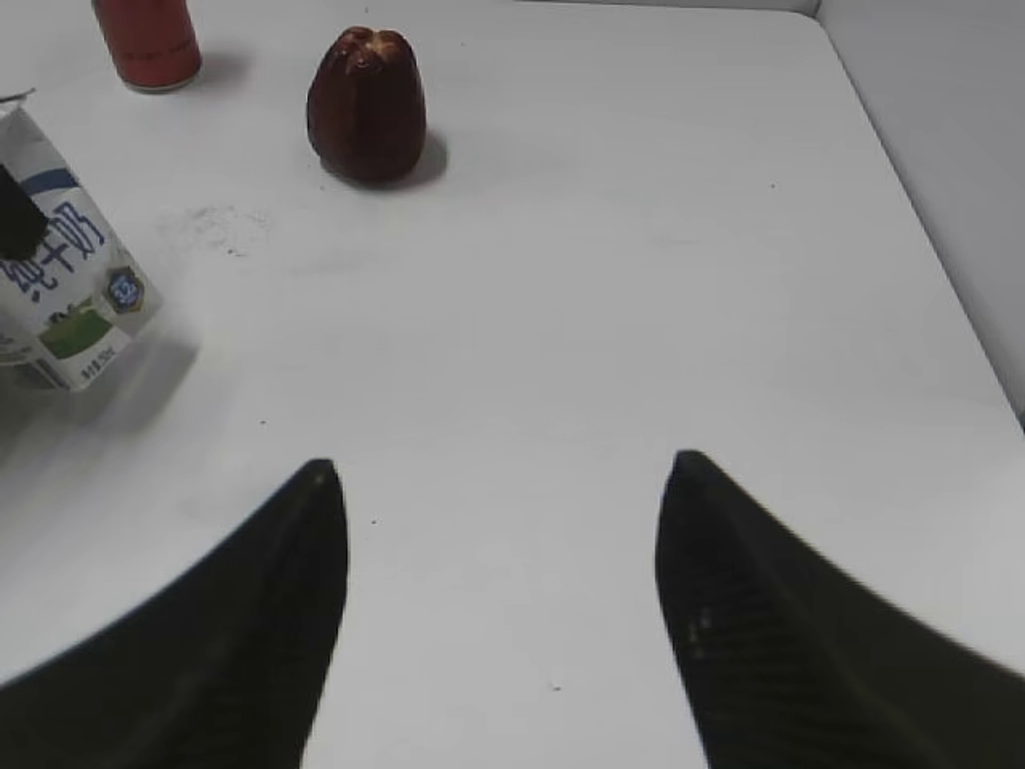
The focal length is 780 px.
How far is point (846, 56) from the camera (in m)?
0.57
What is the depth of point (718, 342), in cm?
39.6
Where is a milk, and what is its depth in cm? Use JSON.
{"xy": [64, 273], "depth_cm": 32.9}
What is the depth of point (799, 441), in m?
0.36
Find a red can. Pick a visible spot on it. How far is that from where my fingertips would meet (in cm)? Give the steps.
Where the fingertips would meet: pixel (508, 520), depth ≈ 12.1 cm
Red can: pixel (149, 39), depth ≈ 52.0 cm
Ahead = object depth − fingertip depth = 52.0 − 12.1 = 39.9 cm
Right of the fingertips ≈ -23.9 cm
Down from the fingertips ≈ -23.3 cm
Distance = √(ahead² + right² + down²) = √(39.9² + (-23.9)² + (-23.3)²) = 52.0 cm
